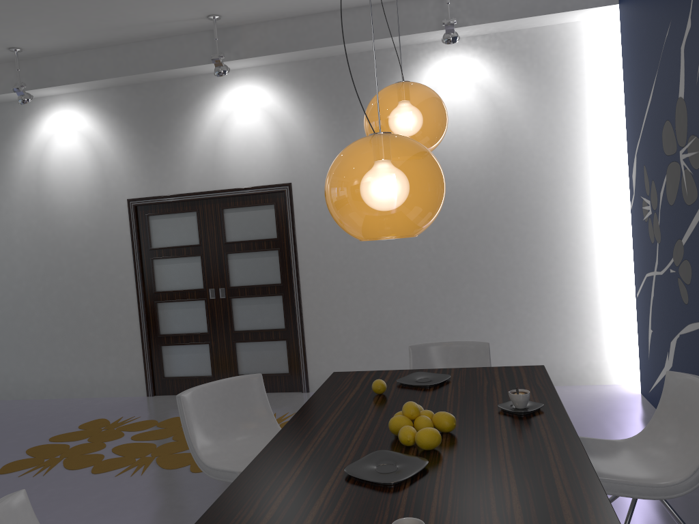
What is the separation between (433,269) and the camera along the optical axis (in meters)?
5.64

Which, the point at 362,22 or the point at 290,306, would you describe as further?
the point at 290,306

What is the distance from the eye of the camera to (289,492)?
1.84m

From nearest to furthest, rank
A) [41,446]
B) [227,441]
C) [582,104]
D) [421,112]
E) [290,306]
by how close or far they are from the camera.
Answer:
1. [421,112]
2. [227,441]
3. [41,446]
4. [582,104]
5. [290,306]

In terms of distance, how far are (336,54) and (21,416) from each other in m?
4.64

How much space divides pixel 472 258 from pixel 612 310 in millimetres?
1295

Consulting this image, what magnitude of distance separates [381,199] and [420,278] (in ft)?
13.4

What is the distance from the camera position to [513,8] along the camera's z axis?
5.05 meters

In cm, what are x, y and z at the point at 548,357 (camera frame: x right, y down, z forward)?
(180, 86, 548)

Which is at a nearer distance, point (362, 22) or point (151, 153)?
point (362, 22)

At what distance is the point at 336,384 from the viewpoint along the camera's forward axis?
3.08m

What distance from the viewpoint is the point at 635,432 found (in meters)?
4.19

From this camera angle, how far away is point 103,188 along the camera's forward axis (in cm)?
626

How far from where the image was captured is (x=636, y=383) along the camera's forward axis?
5.34 metres

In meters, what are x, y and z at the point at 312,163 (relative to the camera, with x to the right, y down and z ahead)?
(-0.36, -0.94, 5.80)

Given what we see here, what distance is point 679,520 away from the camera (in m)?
2.46

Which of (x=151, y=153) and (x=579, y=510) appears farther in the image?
(x=151, y=153)

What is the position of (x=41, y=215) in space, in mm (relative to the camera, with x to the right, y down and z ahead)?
(-3271, -496, 6425)

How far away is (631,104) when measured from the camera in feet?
15.5

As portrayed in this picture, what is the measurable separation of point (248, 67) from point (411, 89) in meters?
3.79

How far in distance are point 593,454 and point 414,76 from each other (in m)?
3.86

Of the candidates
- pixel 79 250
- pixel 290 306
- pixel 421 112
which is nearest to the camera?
pixel 421 112

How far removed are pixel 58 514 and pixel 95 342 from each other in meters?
2.99
